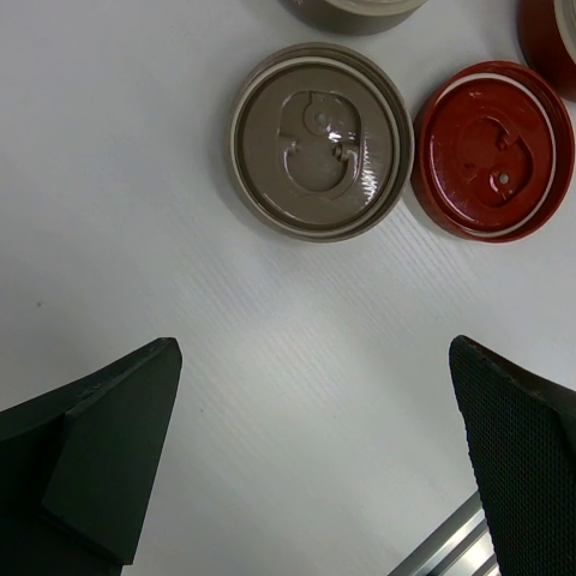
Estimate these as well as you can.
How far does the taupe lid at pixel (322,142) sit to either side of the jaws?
right 0.006 metres

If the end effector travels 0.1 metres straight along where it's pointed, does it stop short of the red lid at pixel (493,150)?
yes

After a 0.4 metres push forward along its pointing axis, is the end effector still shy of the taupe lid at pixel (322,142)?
no

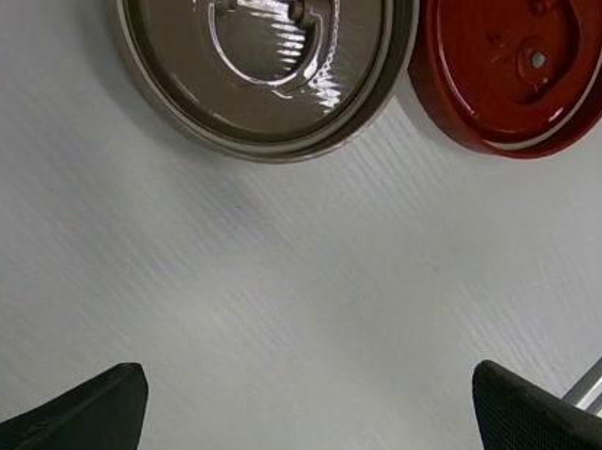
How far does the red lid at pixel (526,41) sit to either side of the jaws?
right 0.100 metres

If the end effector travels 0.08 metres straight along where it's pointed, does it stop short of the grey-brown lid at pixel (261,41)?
yes

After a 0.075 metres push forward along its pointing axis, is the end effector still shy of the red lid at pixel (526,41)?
yes

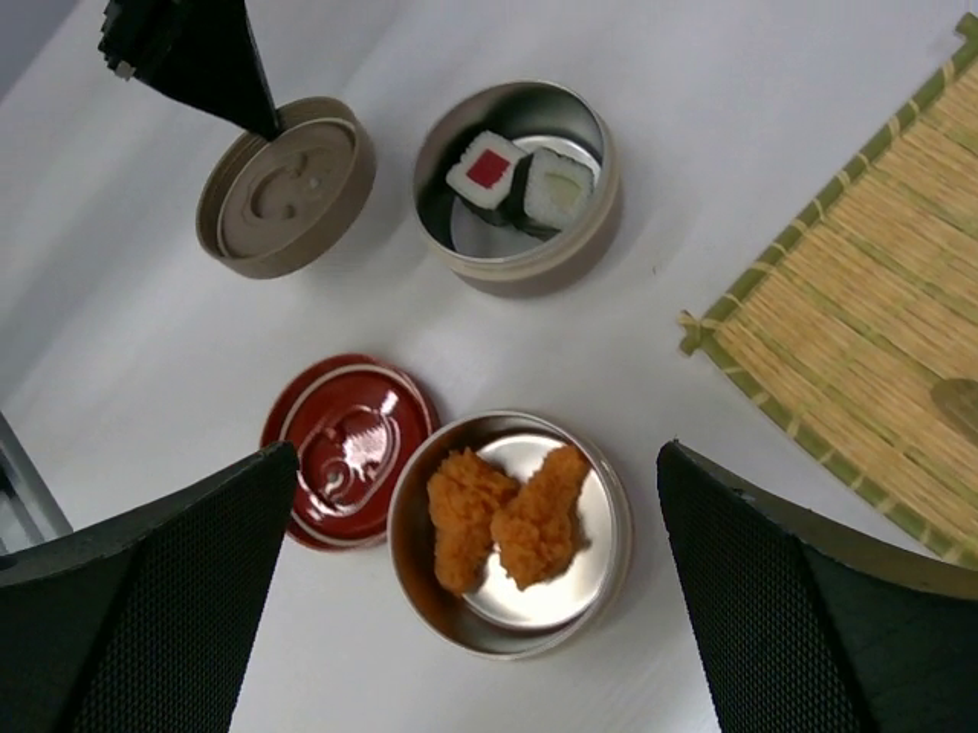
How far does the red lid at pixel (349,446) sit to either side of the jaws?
left 0.080 metres

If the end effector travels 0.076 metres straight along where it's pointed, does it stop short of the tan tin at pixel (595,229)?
yes

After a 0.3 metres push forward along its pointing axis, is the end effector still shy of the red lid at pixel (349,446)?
no

